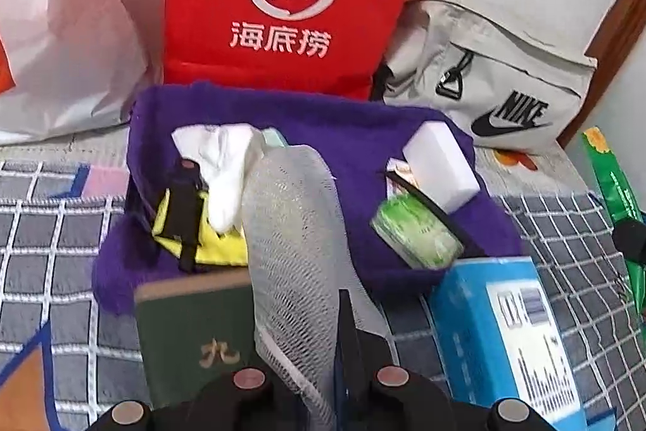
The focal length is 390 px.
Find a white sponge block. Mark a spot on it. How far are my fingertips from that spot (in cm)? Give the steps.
Where the fingertips would meet: pixel (315, 304), depth ≈ 13.1 cm
White sponge block: pixel (440, 168), depth ≈ 36.0 cm
Forward = object depth - fingertip depth = 36.0 - 13.1 = 22.9 cm
Right of the fingertips ≈ 12.0 cm
Down from the fingertips ≈ -6.7 cm
Straight-line distance = √(forward² + right² + down²) = √(22.9² + 12.0² + (-6.7)²) = 26.7 cm
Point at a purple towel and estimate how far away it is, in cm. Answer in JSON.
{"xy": [361, 143], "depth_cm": 41.6}
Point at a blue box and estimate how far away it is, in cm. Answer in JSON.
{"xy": [506, 333], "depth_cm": 24.1}
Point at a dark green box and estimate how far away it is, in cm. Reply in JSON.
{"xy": [190, 333], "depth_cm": 18.8}
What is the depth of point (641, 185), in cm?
52.8
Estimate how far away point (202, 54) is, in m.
0.354
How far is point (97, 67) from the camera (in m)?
0.286
